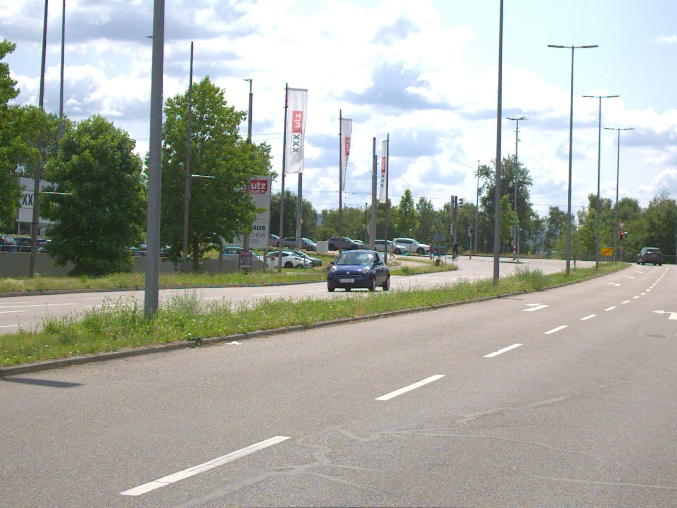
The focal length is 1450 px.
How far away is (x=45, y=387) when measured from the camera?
1375 centimetres

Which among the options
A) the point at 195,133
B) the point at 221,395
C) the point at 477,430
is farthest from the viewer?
the point at 195,133

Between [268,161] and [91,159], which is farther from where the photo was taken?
[268,161]

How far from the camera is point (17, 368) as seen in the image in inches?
569

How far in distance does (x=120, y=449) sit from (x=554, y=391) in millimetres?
6799

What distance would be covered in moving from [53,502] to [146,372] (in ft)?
23.8

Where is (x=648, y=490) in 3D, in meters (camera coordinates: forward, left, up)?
(9.99, -2.13, -1.61)

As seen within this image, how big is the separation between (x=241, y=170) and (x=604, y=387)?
5740cm

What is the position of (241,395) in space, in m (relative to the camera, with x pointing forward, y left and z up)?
(13.98, 0.93, -1.35)

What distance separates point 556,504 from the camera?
9.05 meters

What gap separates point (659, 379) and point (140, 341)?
6.45 metres

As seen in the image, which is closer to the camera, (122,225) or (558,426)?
(558,426)

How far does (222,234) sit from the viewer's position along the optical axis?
7396 cm

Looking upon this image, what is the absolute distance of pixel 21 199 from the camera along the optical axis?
48348 mm

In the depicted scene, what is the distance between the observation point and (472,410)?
13841mm

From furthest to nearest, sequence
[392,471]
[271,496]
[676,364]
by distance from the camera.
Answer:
[676,364]
[392,471]
[271,496]

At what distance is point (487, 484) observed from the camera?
9.76 metres

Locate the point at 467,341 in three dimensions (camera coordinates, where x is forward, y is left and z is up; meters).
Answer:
(22.56, -2.01, -1.36)

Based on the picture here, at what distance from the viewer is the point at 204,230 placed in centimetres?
7321

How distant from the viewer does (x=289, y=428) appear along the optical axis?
11916 mm

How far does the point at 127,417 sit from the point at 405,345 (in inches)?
391

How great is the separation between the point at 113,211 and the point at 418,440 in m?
50.6

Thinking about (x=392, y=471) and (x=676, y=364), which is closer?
(x=392, y=471)
